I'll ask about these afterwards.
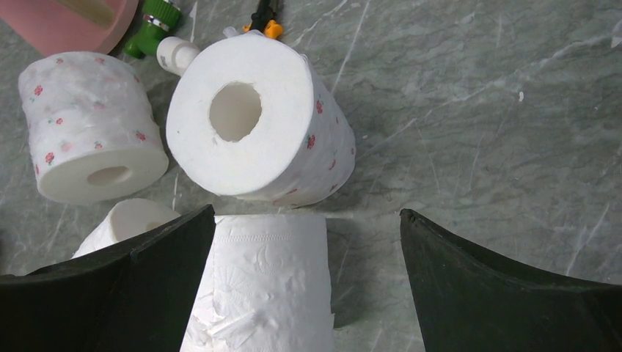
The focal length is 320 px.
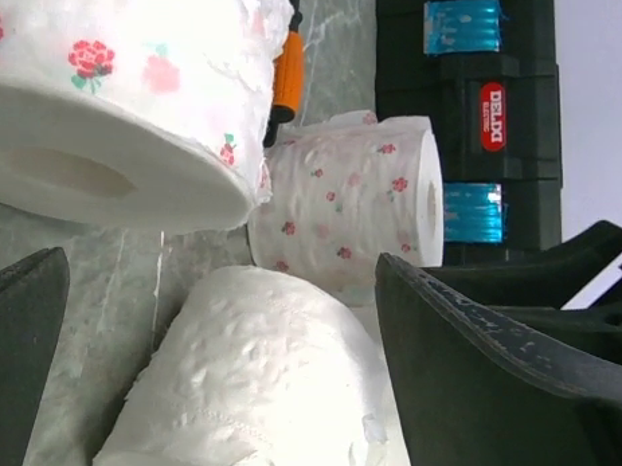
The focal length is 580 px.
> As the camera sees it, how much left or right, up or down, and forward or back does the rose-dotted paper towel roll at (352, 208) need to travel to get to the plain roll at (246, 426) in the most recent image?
Left 6.7 centimeters, down 7.9 centimeters, back 14.2 centimeters.
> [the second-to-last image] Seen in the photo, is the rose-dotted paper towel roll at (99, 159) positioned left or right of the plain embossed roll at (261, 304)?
Left.
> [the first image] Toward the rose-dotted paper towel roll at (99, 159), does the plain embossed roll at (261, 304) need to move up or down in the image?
Up.
